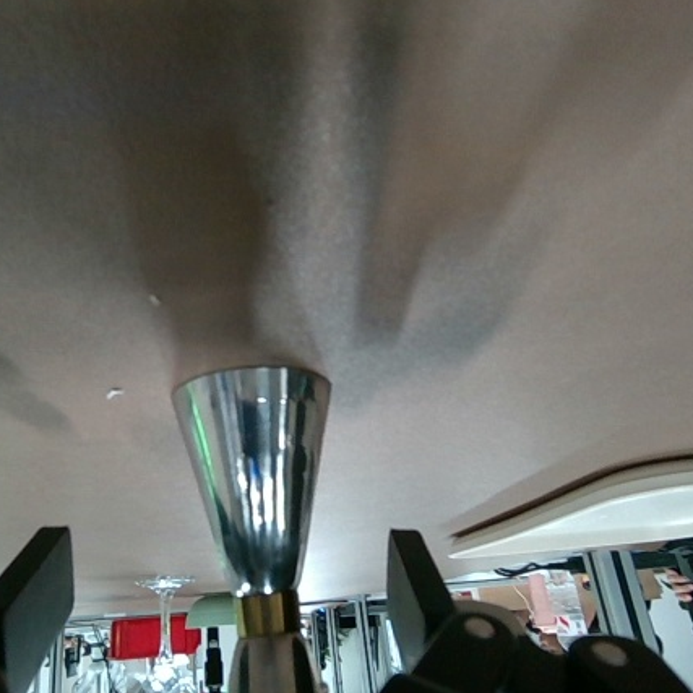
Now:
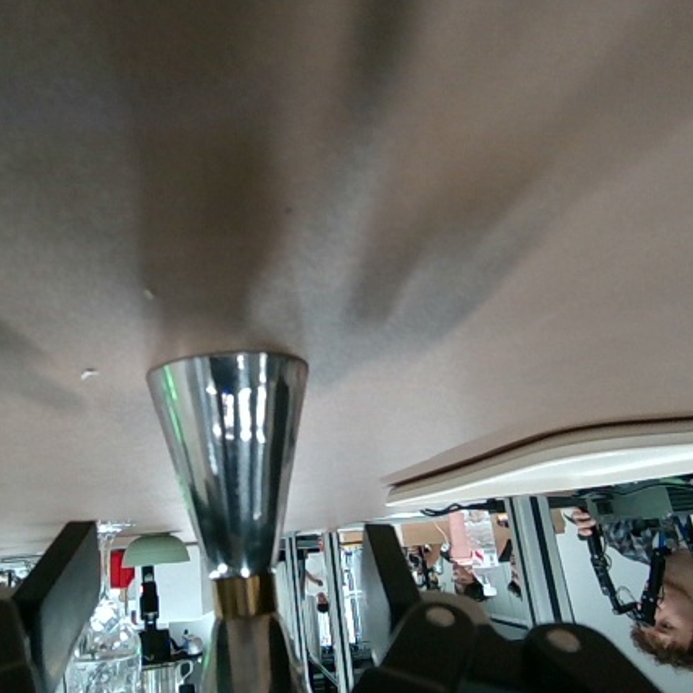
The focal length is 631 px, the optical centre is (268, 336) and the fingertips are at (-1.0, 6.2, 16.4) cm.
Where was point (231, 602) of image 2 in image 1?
[254, 620]
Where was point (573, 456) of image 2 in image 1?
[640, 493]
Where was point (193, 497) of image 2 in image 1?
[218, 513]
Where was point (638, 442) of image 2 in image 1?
out of view
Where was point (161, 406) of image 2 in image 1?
[185, 427]
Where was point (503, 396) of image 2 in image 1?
[550, 422]
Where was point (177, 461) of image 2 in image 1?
[201, 481]
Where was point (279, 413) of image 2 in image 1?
[299, 430]
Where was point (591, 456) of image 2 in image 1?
[659, 493]
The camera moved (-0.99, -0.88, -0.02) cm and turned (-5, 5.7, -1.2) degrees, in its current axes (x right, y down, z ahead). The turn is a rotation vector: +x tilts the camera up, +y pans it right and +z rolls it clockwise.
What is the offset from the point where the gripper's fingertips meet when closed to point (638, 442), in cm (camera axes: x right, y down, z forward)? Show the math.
In image 1: out of view, so can't triangulate
Depth by eye ≈ 29.7 cm
Right of the camera ≈ 17.6 cm
Down from the camera ≈ 5.0 cm
Offset = (right, down, depth) − fingertips = (17.6, 5.0, 29.7) − (-1.0, 6.2, 16.4) = (18.6, -1.2, 13.3) cm
Between the fingers? no
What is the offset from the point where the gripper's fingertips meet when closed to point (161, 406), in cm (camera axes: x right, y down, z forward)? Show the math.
In image 1: (185, 427)
Lens distortion: small
Without the rotation = (185, 427) rotated by (5, -5.7, 1.2) degrees = (120, 370)
Shift in x = 120 − 161 = -41 px
Pixels from centre = 120 − 268 = -148 px
Depth = (focal length × move right − pixels from centre × move ahead) / shift = (631 × (-0.99) − (-148) × (-0.02)) / (-41) = (-624.69 − 2.96) / (-41) = -627.65 / (-41) = 15.3 cm
Right of the camera = (x − centre x) × depth / focal length = (161 − 268) × 15.3 / 631 = -2.6 cm
Down from the camera = (y − centre y) × depth / focal length = (406 − 336) × 15.3 / 631 = 1.7 cm
Offset = (right, down, depth) − fingertips = (-2.6, 1.7, 15.3) − (-1.0, 6.2, 16.4) = (-1.6, -4.5, -1.1) cm
Between the fingers? no
